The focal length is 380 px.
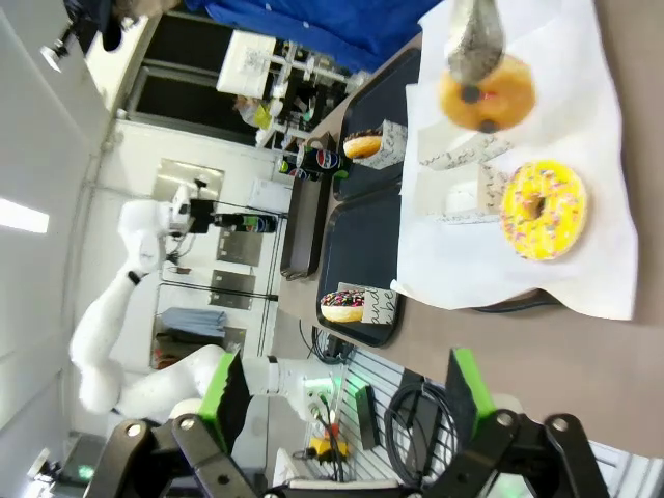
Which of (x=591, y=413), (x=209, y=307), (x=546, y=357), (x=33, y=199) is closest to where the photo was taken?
(x=591, y=413)

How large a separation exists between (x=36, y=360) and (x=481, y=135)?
3.812 m

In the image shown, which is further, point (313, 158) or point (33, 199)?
point (33, 199)

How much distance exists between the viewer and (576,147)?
272 millimetres

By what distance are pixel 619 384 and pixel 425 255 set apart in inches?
10.72

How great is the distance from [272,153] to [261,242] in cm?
116.2

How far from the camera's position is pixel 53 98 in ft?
7.601

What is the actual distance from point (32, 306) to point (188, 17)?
4210 millimetres

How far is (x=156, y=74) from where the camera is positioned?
13.502 ft

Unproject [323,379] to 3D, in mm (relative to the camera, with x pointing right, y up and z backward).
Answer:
(-27, -349, -1029)

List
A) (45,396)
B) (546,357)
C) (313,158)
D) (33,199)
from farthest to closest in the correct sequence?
(45,396)
(33,199)
(313,158)
(546,357)

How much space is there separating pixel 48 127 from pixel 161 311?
236.0cm

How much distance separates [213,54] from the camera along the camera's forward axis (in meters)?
4.382

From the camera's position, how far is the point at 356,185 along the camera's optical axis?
2.423ft

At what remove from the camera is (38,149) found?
2320mm

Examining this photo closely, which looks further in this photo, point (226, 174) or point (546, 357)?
point (226, 174)

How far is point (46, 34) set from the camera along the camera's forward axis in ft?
5.929

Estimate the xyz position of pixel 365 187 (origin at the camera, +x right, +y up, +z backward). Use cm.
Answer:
(6.2, 13.0, -69.8)

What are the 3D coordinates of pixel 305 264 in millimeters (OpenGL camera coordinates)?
(-69, -19, -949)

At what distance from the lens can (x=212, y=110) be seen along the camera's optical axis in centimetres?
440.5

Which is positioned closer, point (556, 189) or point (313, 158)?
point (556, 189)

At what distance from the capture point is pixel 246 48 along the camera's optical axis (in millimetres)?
3098

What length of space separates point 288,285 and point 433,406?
0.564 metres
